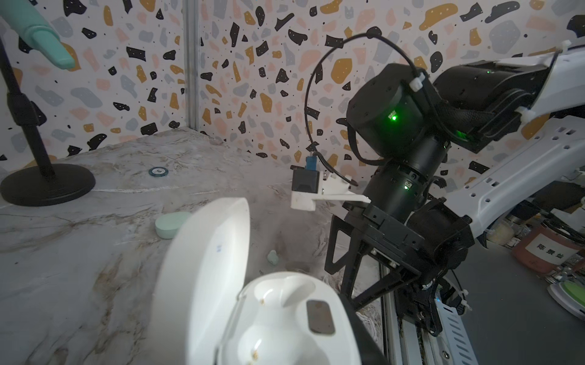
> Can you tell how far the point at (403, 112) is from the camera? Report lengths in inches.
7.3 inches
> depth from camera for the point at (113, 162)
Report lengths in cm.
47.9 centimetres
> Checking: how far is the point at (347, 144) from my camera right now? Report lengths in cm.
66.9 centimetres
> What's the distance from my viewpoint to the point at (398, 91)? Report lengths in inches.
7.2 inches
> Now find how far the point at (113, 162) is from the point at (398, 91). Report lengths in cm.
58.9 centimetres
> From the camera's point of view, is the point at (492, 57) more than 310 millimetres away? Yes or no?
Yes
